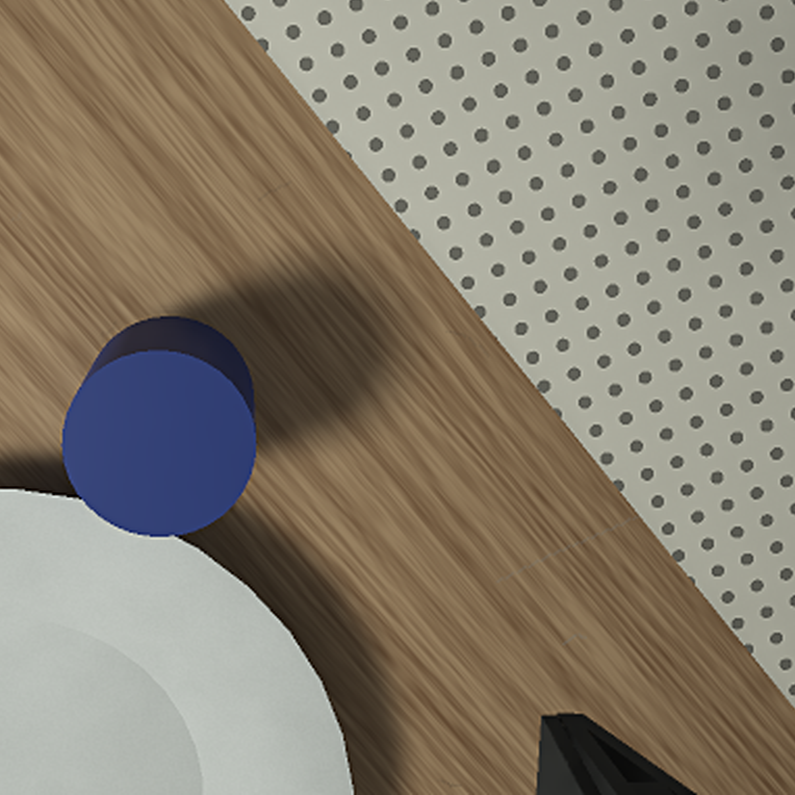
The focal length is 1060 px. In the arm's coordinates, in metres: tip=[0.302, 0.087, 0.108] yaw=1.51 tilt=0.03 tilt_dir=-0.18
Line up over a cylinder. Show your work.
Cylinder: pixel (163, 427)
Going straight down, the gripper lands at: (230, 448)
Offset right in the image ≈ -0.015 m
Offset up in the image ≈ 0.005 m
Image right, in the arm's axes = (cos(yaw), sin(yaw)) = (cos(1.51), sin(1.51)) = (0.061, 0.998)
Image up, in the arm's axes = (-sin(yaw), cos(yaw)) = (-0.998, 0.061)
Move = offset right * image right + offset up * image up = -0.015 * (0.061, 0.998) + 0.005 * (-0.998, 0.061) = (-0.006, -0.015) m
Target = tip + move = (0.302, 0.087) + (-0.006, -0.015) = (0.296, 0.072) m
Distance to move = sqrt((-0.006)^2 + (-0.015)^2) = 0.016 m
Lined up already (within 0.02 m)? 0.016 < 0.02, so yes
